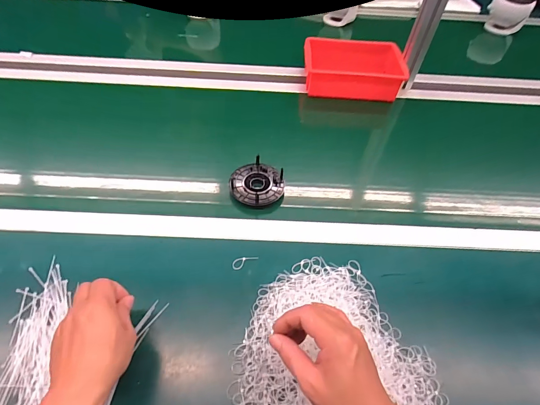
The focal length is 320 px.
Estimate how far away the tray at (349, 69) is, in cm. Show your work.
Edge pixels: (304, 66), (409, 73)
Actual size ≈ 26.6 cm
Size in the image = √((409 − 304)² + (73 − 66)²) = 105 px
Depth = focal length × actual size / size in the image = 320 × 26.6 / 105 = 81.1 cm
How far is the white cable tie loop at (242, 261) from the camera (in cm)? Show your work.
Edge pixels: (234, 270), (256, 256)
Actual size ≈ 4.2 cm
Size in the image = √((256 − 234)² + (270 − 256)²) = 26 px
Depth = focal length × actual size / size in the image = 320 × 4.2 / 26 = 51.7 cm
